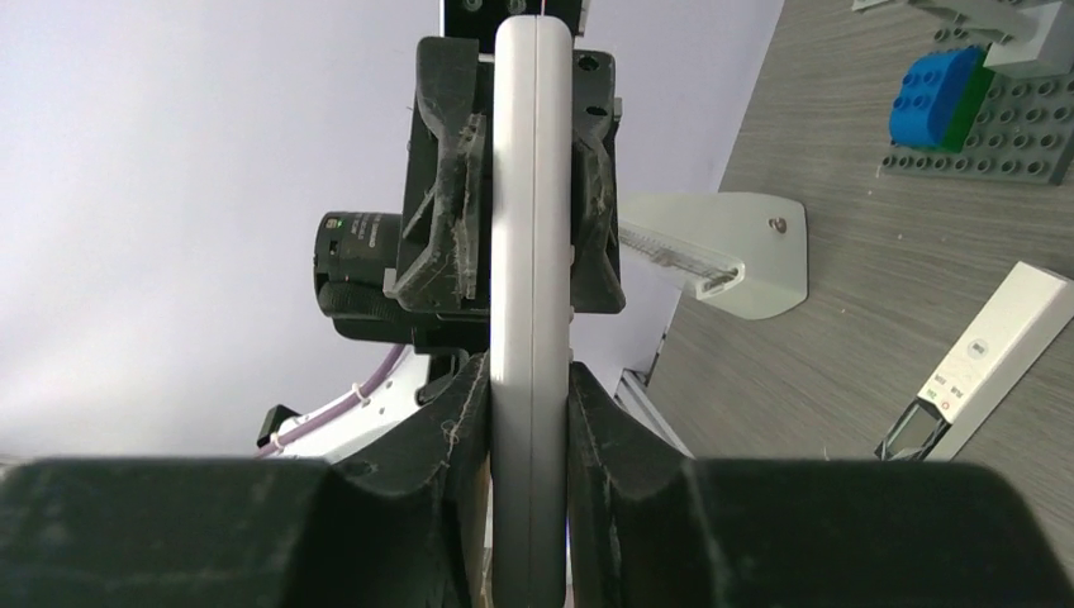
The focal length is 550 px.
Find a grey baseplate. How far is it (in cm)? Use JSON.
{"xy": [1013, 157], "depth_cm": 34.3}
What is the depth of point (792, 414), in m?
0.491
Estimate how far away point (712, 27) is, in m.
0.699
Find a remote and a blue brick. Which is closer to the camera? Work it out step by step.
Remote: at (530, 253), depth ≈ 11.2 cm
Blue brick: at (931, 101), depth ≈ 36.2 cm
Compare the depths: 11.2 < 36.2
Closer: remote
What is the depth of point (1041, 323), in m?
0.302
